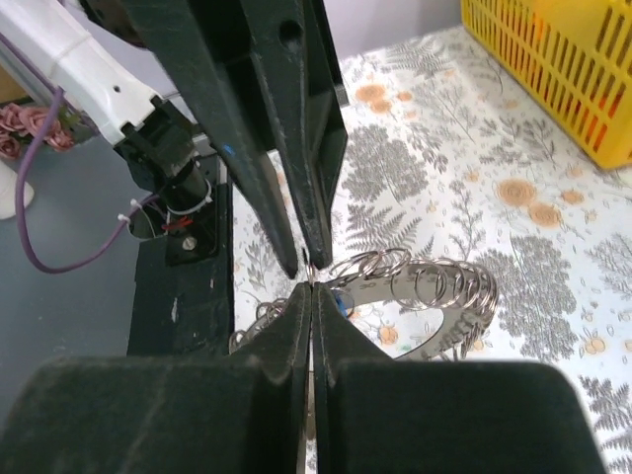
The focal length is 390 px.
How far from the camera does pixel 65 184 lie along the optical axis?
64.8 cm

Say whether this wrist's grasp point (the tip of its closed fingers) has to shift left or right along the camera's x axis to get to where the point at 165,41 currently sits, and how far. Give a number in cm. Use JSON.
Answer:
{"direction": "left", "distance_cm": 4.9}

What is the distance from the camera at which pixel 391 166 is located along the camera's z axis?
49.9 cm

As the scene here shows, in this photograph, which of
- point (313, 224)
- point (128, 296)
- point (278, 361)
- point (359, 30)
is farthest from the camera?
point (359, 30)

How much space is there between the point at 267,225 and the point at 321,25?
0.285 ft

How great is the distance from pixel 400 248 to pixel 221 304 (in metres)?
0.21

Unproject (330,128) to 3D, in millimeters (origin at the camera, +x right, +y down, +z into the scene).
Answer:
(6, -52, 181)

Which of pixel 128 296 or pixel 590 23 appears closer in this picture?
pixel 590 23

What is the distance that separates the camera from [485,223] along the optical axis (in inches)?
16.46

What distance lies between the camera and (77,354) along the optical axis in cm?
44.1

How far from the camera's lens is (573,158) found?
442 mm

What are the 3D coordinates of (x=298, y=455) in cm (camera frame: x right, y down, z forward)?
(-0.3, 3.6, 6.5)

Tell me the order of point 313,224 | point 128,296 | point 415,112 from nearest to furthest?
point 313,224
point 128,296
point 415,112

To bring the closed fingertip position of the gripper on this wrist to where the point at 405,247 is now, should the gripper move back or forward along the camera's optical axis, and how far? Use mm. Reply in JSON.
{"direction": "forward", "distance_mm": 274}

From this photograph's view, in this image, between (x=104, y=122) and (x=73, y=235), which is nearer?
(x=104, y=122)

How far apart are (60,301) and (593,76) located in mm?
657

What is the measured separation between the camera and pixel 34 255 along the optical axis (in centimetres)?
39.3

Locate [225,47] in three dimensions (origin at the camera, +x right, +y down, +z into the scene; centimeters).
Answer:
(-3.4, -7.2, 14.4)

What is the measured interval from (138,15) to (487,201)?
0.40 metres

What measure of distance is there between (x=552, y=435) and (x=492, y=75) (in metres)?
0.64

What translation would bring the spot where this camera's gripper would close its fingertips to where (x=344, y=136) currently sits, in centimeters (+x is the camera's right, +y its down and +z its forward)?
(1.5, -7.0, 3.8)

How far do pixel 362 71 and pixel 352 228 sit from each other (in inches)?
12.84

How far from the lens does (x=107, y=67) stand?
1.263 ft

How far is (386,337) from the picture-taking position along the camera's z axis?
14.59 inches

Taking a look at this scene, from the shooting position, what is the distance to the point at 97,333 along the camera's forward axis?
451mm

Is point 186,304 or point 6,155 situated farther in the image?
point 6,155

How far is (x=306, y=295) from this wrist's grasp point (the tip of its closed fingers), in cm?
2.4
